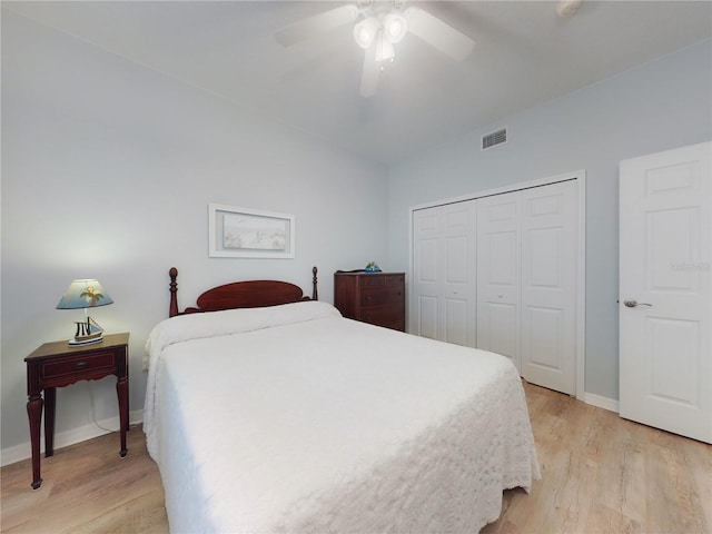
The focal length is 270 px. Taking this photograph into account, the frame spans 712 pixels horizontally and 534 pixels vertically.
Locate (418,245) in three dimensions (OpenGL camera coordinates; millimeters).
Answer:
(850, 293, -3664)

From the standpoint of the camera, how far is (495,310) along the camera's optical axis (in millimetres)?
2945

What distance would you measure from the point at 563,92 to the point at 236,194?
3.09m

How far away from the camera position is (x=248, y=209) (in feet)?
8.48

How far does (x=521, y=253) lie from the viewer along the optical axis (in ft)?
8.98

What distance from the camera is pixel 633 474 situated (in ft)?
4.98

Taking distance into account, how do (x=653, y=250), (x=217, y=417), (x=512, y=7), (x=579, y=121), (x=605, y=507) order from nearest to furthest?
(x=217, y=417) < (x=605, y=507) < (x=512, y=7) < (x=653, y=250) < (x=579, y=121)

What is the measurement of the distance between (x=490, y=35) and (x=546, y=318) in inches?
93.5

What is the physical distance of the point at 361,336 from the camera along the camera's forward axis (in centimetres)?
194

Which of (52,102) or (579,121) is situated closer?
(52,102)

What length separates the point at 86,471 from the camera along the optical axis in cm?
160

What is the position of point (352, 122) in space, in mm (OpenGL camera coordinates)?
(-41, 1519, -2855)

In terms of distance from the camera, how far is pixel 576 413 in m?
2.16

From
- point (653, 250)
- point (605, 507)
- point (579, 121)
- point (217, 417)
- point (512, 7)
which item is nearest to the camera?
point (217, 417)

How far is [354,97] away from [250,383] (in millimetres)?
2422

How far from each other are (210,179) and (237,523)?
2.47 m

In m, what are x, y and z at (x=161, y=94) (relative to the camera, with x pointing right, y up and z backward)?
(-1.56, 1.39, -2.17)

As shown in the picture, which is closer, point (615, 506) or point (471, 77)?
point (615, 506)

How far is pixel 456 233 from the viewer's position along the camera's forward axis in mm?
3258

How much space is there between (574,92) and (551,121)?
25 centimetres

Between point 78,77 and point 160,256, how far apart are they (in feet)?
4.30

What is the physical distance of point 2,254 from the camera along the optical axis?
1651mm
